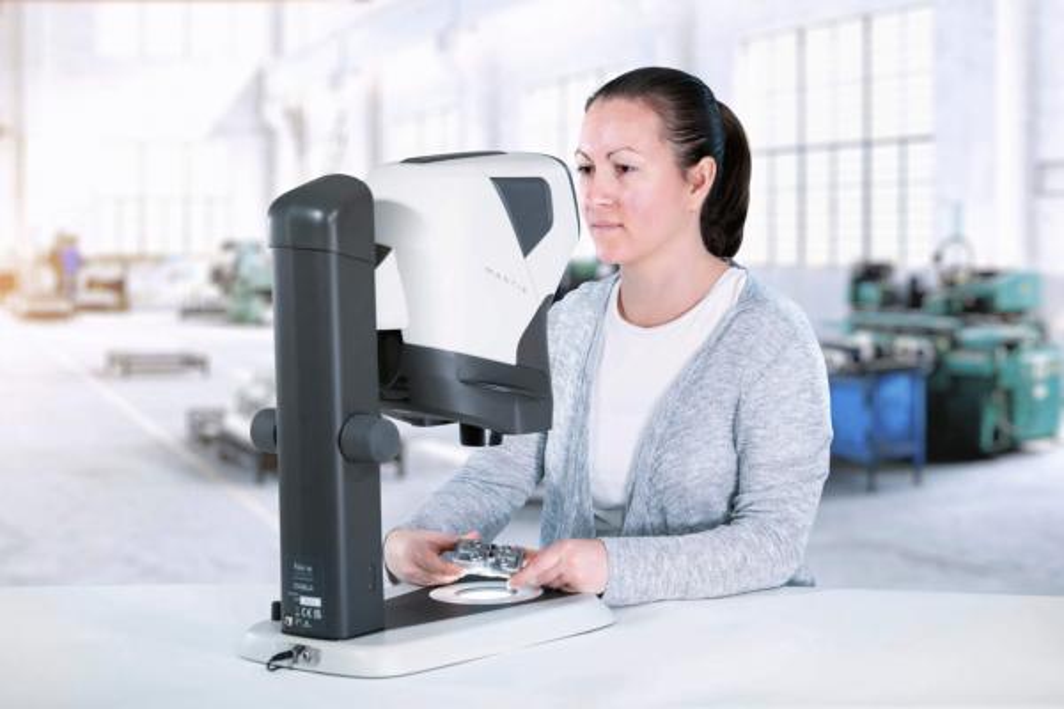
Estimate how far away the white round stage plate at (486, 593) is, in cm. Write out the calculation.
Opposite edges: (428, 595), (543, 591)
Physical size ~ 13.6 cm
Size in the image = sqrt((543 - 428)**2 + (595 - 591)**2) = 115 px
Focal length ~ 1420 px
Distance from the camera = focal length * physical size / size in the image = 1420 * 13.6 / 115 = 167.9 cm
